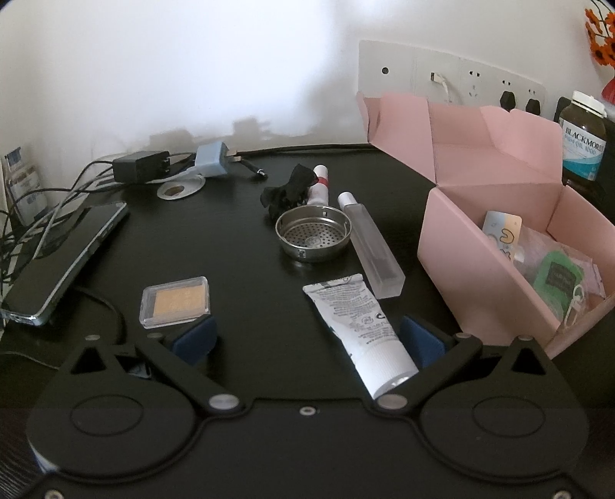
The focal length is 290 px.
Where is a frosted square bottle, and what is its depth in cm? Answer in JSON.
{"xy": [371, 246], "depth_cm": 18.8}
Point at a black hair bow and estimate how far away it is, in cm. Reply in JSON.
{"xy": [288, 190], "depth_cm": 22.4}
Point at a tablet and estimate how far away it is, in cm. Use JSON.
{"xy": [65, 261], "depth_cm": 17.6}
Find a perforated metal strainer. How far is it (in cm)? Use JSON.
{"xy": [313, 238], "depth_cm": 21.7}
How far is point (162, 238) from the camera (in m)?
0.224
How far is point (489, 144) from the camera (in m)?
0.270
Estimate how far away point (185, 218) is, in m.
0.247
